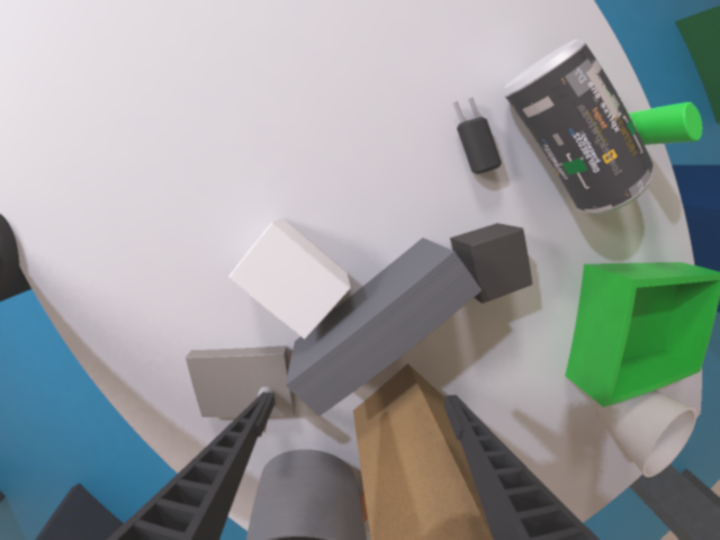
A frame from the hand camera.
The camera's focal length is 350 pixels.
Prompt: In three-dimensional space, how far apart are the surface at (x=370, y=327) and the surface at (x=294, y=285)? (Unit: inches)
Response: 2.0

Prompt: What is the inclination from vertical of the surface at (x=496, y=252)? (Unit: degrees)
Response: 90

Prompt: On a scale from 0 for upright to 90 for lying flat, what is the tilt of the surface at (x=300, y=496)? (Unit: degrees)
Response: 1

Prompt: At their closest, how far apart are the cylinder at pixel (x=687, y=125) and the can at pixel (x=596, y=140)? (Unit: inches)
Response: 0.8

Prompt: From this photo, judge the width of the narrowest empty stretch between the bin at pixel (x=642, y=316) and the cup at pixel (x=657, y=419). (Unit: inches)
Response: 0.4

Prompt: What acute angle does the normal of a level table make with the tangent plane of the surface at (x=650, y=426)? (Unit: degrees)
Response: 7

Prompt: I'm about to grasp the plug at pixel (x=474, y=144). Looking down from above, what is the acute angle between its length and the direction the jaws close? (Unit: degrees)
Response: 69

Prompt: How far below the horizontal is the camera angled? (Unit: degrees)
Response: 77

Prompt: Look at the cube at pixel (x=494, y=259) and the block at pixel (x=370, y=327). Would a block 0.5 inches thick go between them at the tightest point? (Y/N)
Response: N

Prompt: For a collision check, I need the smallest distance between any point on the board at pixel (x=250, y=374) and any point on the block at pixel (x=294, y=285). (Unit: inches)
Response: 1.2

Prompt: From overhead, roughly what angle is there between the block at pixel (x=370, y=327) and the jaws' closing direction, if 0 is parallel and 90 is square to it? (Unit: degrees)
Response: 40

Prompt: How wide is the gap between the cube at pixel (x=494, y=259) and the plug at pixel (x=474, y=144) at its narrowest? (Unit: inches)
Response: 1.6

